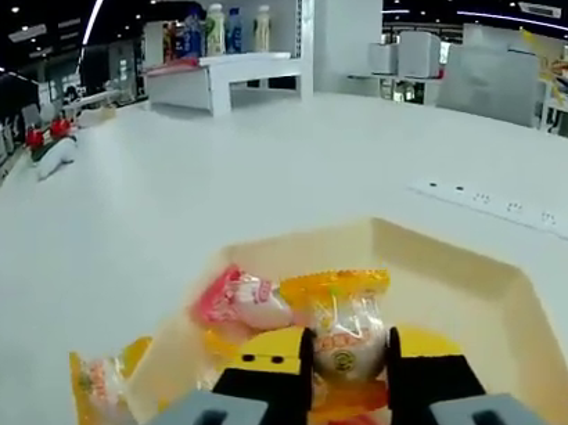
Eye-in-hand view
which farther the surface at (x=561, y=47) or the bowl at (x=522, y=326) = surface at (x=561, y=47)
distance camera to the surface at (x=193, y=104) (cm) = 85.9
the surface at (x=466, y=103) depth (from camera) (cm) = 102.6
the surface at (x=129, y=83) z-depth (cm) = 577.8
